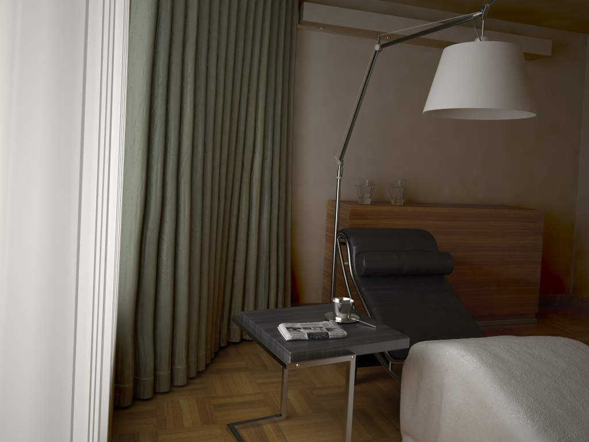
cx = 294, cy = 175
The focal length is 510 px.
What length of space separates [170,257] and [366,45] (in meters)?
2.36

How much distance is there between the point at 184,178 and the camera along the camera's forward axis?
2535mm

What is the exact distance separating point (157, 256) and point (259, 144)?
1.06 metres

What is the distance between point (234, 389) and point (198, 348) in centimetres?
30

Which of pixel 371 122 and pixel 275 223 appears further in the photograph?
pixel 371 122

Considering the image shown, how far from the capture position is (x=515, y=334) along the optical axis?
371 centimetres

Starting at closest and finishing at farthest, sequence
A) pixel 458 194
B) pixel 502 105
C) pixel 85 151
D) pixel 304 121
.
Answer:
pixel 85 151
pixel 502 105
pixel 304 121
pixel 458 194

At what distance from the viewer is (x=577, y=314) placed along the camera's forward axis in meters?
4.35

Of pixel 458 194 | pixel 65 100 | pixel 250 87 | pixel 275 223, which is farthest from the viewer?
pixel 458 194

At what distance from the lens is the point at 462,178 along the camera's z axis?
4.28 meters

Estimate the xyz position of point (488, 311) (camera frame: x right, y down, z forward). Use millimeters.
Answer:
(1477, 1036, 3878)

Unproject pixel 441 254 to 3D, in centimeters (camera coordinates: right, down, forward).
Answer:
(83, 45, 288)

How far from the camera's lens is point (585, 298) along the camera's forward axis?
4522mm

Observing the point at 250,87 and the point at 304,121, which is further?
the point at 304,121

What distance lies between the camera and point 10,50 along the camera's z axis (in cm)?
27

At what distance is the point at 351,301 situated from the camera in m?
2.17

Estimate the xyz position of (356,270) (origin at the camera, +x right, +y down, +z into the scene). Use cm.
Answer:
(34, 52, 278)

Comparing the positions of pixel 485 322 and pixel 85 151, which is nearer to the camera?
pixel 85 151

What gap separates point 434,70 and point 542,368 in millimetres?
2822

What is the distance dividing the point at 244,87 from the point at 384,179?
1536mm

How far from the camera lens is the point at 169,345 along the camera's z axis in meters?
2.49

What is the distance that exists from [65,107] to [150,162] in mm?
2103

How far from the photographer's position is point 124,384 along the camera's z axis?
231 cm
